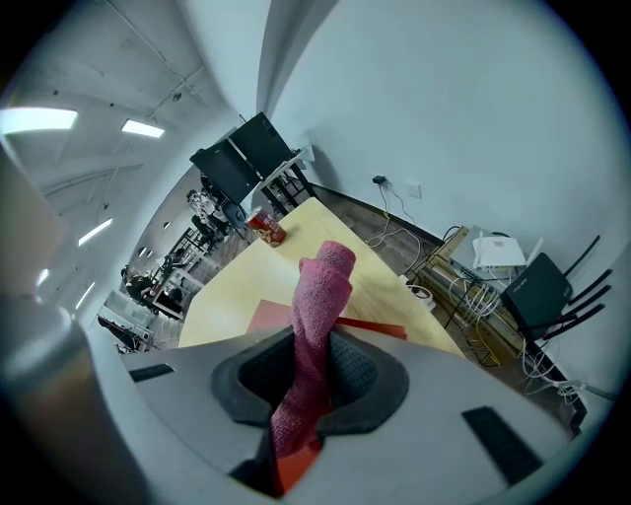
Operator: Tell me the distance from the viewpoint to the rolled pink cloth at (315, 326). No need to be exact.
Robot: 0.09m.
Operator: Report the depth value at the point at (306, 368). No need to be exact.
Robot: 0.08m.
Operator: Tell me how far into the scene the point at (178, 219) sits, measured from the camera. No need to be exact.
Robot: 3.61m.
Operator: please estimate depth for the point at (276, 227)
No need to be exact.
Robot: 0.32m.
